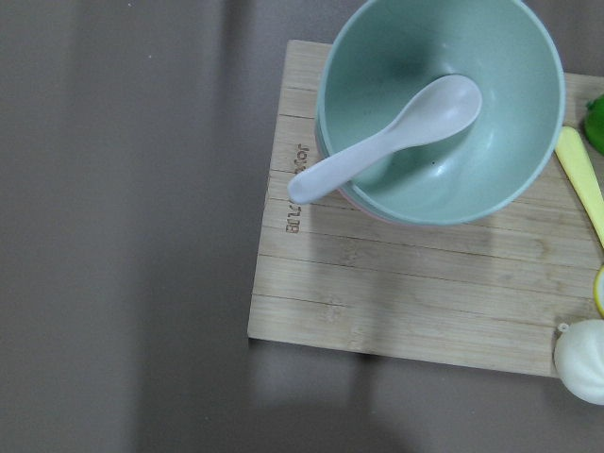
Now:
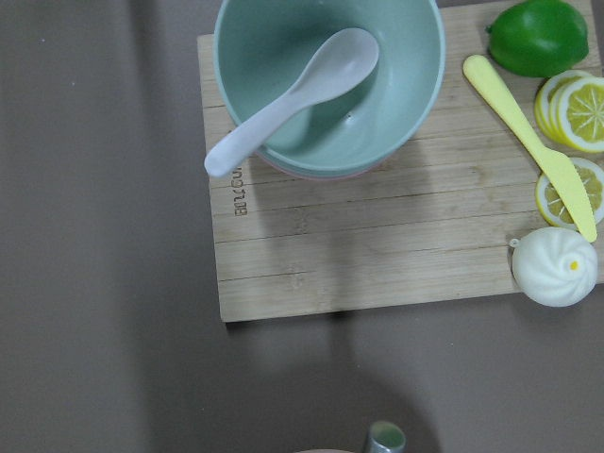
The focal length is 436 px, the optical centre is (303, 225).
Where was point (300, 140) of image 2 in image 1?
[380, 177]
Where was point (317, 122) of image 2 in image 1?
[399, 162]
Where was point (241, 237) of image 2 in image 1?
[286, 255]
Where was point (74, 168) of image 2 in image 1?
[131, 143]
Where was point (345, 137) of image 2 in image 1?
[426, 184]
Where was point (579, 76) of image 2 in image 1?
out of view
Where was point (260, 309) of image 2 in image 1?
[289, 332]
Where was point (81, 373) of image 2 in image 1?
[92, 353]
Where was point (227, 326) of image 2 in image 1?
[251, 341]
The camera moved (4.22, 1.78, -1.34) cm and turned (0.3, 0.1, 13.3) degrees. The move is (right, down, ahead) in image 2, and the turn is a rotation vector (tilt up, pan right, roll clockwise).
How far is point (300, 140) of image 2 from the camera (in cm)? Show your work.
Match in image 1: (380, 177)
Lens distortion: small
Corrected for the turn = (380, 177) rotated by (-0.3, -0.1, -13.3) degrees = (366, 163)
Shift in x = 366 − 300 = 66 px
Pixels from centre = 366 − 303 = 63 px
Depth = (focal length × move right − pixels from centre × move ahead) / shift = (436 × 4.22 − 63 × (-1.34)) / 66 = (1839.92 − (-84.42)) / 66 = 1924.34 / 66 = 29.2 cm
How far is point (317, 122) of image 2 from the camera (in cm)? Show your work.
Match in image 1: (399, 162)
Lens distortion: small
Corrected for the turn = (399, 162) rotated by (-0.3, -0.1, -13.3) degrees = (381, 144)
Shift in x = 381 − 317 = 64 px
Pixels from centre = 381 − 303 = 78 px
Depth = (focal length × move right − pixels from centre × move ahead) / shift = (436 × 4.22 − 78 × (-1.34)) / 64 = (1839.92 − (-104.52)) / 64 = 1944.44 / 64 = 30.4 cm
